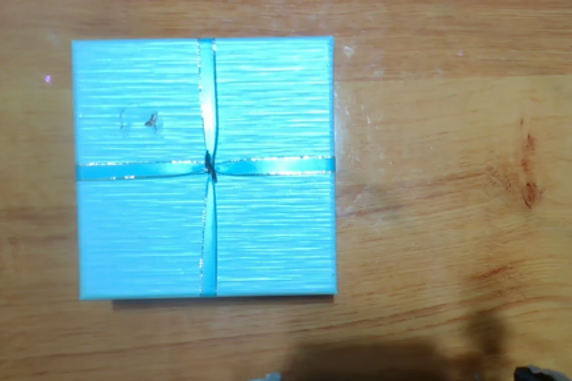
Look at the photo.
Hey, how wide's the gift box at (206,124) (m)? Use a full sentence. In reality, the gift box at (206,124) is 0.15 meters wide.
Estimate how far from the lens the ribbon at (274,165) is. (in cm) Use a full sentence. From the lens, the ribbon at (274,165) is about 35 centimeters away.
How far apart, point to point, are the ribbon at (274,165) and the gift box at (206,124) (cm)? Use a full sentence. The actual distance between the ribbon at (274,165) and the gift box at (206,124) is close to 5 centimeters.
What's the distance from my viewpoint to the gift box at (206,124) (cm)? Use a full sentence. The gift box at (206,124) has a depth from the camera of 35 centimeters.
